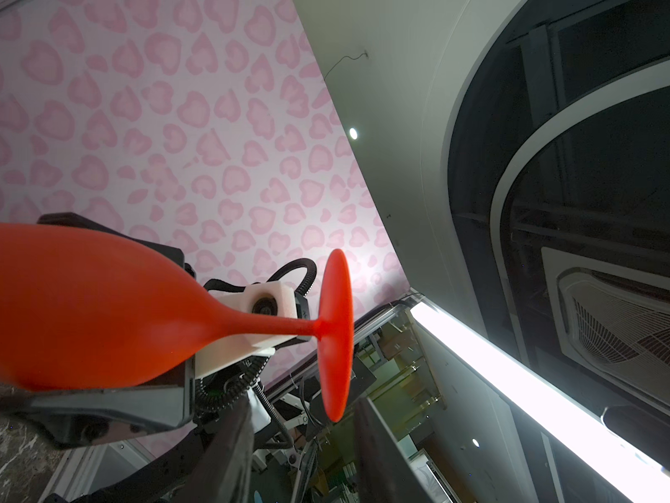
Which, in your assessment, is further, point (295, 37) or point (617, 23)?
point (617, 23)

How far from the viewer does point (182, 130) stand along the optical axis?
61.4cm

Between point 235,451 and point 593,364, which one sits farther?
point 593,364

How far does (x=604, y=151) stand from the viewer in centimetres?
171.5

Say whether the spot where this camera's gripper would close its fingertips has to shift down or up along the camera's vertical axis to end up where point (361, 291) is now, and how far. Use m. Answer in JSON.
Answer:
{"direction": "down", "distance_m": 0.065}

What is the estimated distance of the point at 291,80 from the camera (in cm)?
67.6

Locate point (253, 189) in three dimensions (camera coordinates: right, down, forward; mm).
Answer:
(-217, -151, 711)

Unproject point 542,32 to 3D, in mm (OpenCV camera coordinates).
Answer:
(1156, -1156, 1744)

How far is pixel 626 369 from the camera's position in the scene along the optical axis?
209.4 cm

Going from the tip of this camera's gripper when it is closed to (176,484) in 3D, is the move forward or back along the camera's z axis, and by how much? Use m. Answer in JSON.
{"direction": "forward", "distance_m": 0.341}

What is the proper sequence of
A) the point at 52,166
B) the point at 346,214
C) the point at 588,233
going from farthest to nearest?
1. the point at 588,233
2. the point at 346,214
3. the point at 52,166

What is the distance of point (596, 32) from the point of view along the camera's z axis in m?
1.610

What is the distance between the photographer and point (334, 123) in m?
0.747

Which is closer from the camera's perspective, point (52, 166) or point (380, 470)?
point (380, 470)

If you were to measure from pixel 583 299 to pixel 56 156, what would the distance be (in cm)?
278.0

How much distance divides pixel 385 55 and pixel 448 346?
84.20 inches

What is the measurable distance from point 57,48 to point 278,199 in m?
0.526

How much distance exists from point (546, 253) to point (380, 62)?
178.7 cm

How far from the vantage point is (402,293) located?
0.957 m

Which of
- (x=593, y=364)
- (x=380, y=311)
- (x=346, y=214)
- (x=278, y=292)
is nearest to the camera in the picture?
(x=278, y=292)

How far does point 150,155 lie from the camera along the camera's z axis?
0.602 m

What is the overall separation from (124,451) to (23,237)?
0.921 m

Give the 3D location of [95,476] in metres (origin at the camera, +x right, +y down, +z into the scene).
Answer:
(-0.556, 0.487, 0.587)

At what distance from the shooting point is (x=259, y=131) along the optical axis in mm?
680

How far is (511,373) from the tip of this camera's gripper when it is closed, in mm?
662

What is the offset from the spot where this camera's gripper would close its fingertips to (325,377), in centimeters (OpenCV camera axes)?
(0.8, -0.5, 1.5)

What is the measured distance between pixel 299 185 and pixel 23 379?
0.705 metres
